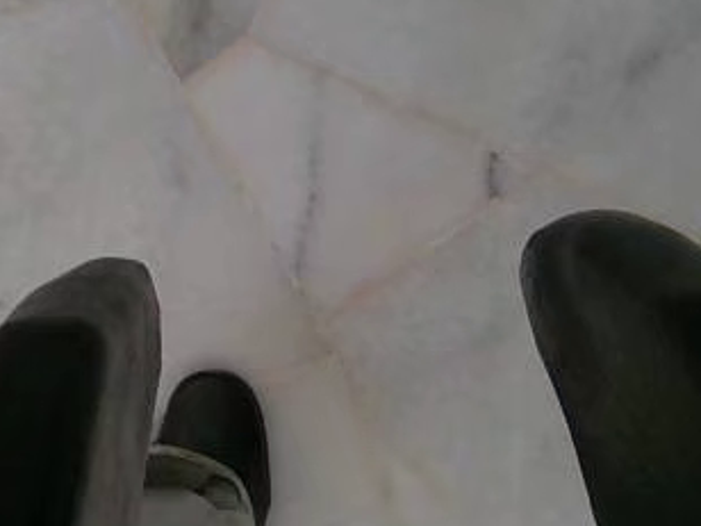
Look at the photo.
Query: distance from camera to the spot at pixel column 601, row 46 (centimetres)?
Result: around 67.9 cm
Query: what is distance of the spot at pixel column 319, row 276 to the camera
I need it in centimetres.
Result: around 65.3 cm
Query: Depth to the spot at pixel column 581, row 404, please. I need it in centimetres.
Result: around 9.4 cm
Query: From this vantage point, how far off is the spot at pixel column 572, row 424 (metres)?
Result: around 0.098 m
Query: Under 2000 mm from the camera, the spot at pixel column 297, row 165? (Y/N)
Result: Y
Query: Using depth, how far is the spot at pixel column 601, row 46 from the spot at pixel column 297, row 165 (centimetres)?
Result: around 23.3 cm
